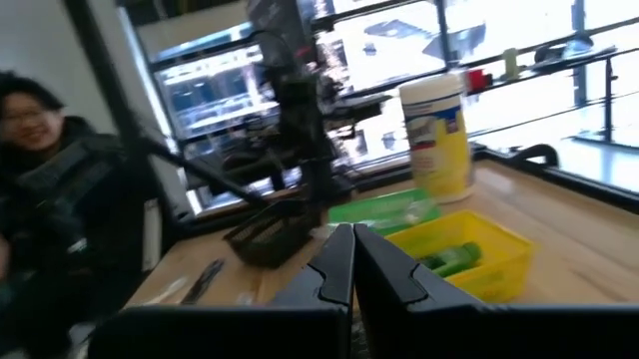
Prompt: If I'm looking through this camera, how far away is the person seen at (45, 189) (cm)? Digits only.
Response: 69.6

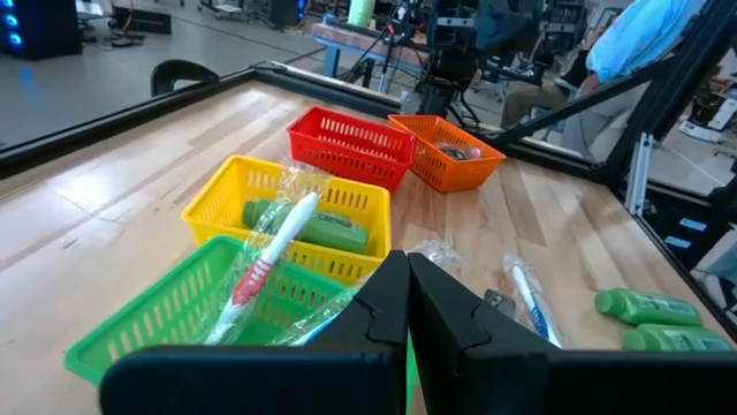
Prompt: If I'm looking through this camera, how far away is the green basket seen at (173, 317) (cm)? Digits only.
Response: 22.0

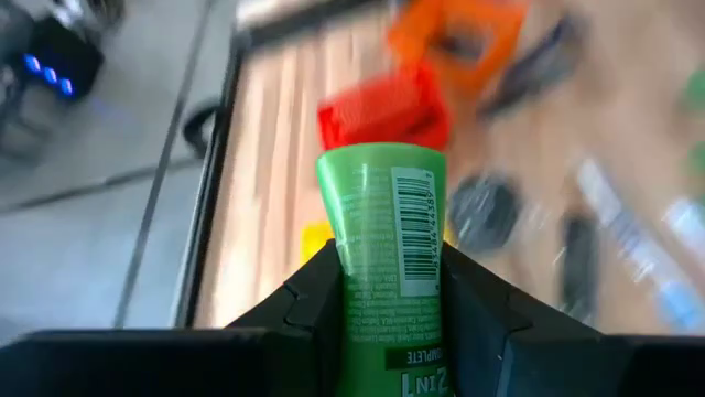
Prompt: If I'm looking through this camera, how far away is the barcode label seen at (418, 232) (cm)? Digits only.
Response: 8.7

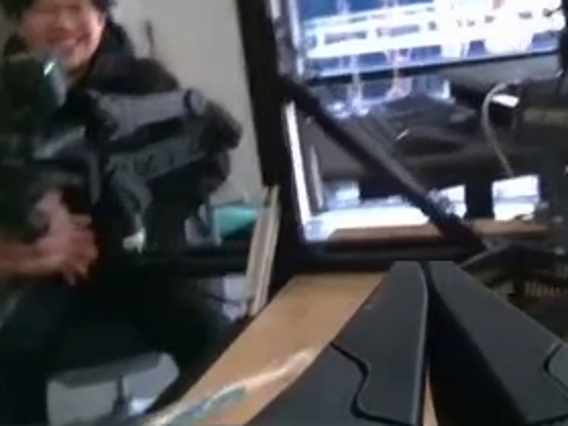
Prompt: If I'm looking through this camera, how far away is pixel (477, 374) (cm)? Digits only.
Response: 7.2

